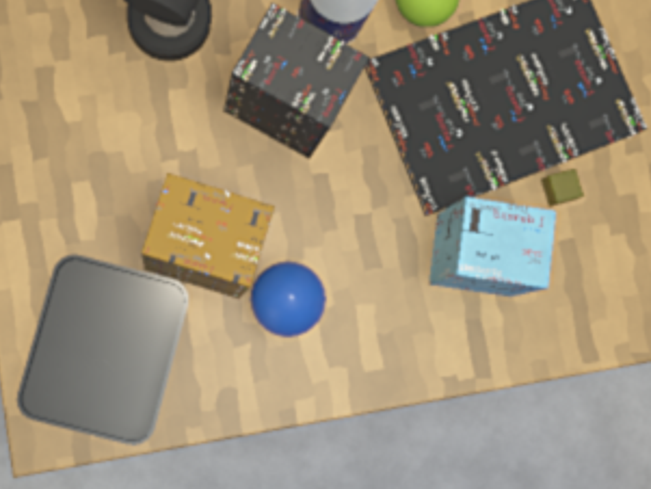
Estimate depth: the ball at pixel (288, 299).

1.14 metres

the depth at the cube at pixel (563, 187)?

1.22 metres

Quick check: how far is the ball at pixel (288, 299) from the cube at pixel (563, 187)?

0.28 metres

